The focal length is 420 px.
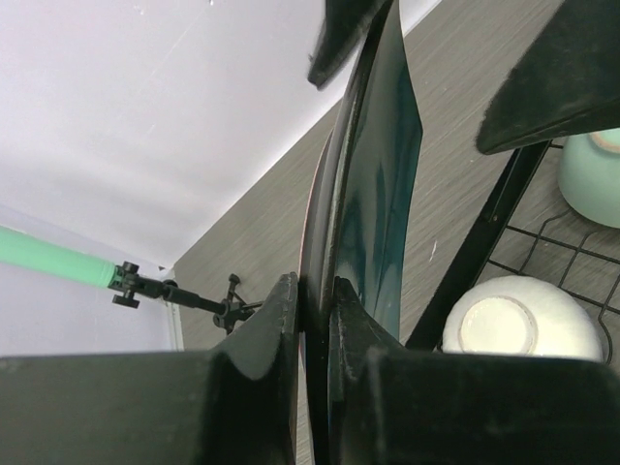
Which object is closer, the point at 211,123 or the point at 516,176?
the point at 516,176

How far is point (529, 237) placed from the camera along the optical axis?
388 millimetres

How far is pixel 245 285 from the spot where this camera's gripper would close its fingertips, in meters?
0.519

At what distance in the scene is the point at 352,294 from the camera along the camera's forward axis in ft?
0.392

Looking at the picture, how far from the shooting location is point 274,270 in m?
0.621

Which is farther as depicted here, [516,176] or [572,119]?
[516,176]

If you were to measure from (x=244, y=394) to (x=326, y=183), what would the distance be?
7.5 centimetres

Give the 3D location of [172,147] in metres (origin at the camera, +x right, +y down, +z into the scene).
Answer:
(-0.216, -0.134, 0.665)

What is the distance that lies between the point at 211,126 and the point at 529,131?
0.592 meters

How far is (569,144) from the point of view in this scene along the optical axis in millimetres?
342

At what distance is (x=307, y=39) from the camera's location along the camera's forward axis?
0.613m

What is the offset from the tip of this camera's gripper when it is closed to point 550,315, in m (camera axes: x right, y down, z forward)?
(0.170, 0.040, 0.140)

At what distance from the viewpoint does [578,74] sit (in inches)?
4.54

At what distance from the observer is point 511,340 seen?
0.291m

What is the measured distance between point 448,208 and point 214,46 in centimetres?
38.7

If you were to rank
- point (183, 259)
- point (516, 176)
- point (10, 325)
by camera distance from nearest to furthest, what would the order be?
point (516, 176) < point (10, 325) < point (183, 259)

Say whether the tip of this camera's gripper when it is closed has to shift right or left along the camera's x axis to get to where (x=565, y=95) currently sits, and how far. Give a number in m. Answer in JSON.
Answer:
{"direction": "right", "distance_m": 0.073}

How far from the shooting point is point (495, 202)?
14.30 inches

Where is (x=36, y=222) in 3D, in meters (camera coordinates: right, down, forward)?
(-0.442, -0.016, 0.681)

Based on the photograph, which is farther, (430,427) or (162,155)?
(162,155)

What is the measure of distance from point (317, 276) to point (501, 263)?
0.339 metres

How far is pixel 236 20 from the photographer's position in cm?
56.9

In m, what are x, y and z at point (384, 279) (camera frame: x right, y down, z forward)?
(0.033, 0.021, 0.185)

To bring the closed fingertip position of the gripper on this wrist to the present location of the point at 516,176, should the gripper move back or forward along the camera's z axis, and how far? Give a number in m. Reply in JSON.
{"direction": "forward", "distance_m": 0.223}

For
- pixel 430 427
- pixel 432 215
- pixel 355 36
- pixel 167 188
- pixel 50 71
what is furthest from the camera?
pixel 167 188

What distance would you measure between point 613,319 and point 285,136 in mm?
534

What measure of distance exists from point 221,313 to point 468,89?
420mm
